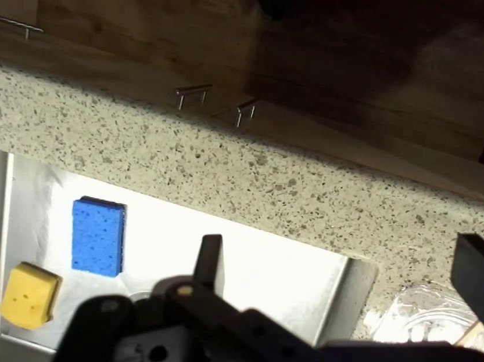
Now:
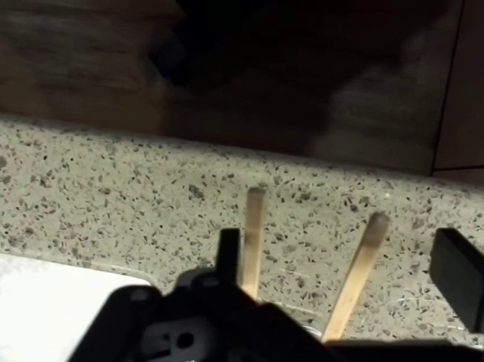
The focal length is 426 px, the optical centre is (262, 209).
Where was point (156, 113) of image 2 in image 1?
[248, 43]
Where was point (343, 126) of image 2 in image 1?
[422, 80]
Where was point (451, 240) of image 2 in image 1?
on the gripper
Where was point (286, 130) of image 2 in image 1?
[369, 76]
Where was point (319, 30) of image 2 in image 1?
out of view
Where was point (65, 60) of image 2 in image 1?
out of view
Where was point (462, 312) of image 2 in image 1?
on the gripper
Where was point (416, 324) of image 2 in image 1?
out of view
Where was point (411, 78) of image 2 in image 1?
out of view
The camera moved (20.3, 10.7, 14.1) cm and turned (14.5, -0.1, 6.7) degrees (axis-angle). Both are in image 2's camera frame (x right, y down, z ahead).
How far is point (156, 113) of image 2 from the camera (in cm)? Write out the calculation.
Match in image 1: (248, 43)
Lens distortion: small
Without the rotation = (248, 43) rotated by (-14.5, 0.1, -6.7) degrees = (238, 161)
Shift in x = 238 - 156 = 82 px
Pixels from centre = 238 - 262 = -24 px
Depth = (focal length * move right - pixels from centre * move ahead) / shift = (426 * 20.3 - (-24) * 14.1) / 82 = (8647.8 - (-338.4)) / 82 = 8986.2 / 82 = 109.6 cm
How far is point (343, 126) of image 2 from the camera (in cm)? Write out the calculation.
Match in image 1: (422, 80)
Lens distortion: small
Without the rotation = (422, 80) rotated by (-14.5, 0.1, -6.7) degrees = (406, 175)
Shift in x = 406 - 343 = 63 px
Pixels from centre = 406 - 262 = 144 px
Depth = (focal length * move right - pixels from centre * move ahead) / shift = (426 * 20.3 - 144 * 14.1) / 63 = (8647.8 - 2030.4) / 63 = 6617.4 / 63 = 105.0 cm
